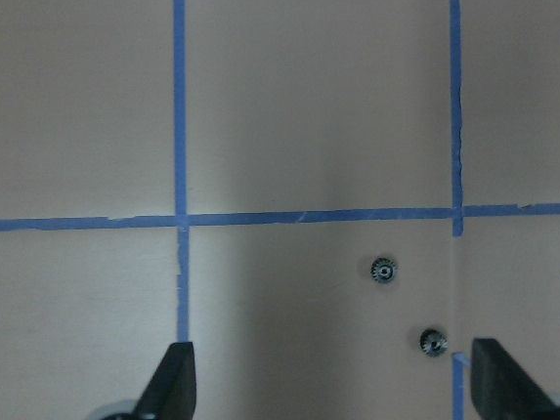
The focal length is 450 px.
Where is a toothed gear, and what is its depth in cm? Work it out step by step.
Location: (384, 269)
Edge pixels: (371, 270), (396, 270)
Apparent span = 396 - 371 = 25 px
Real span ~ 2.2 cm
Distance = focal length * real span / apparent span = 450 * 2.2 / 25 = 39.6 cm
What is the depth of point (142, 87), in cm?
39.6
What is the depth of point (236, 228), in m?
0.40
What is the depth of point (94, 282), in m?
0.39
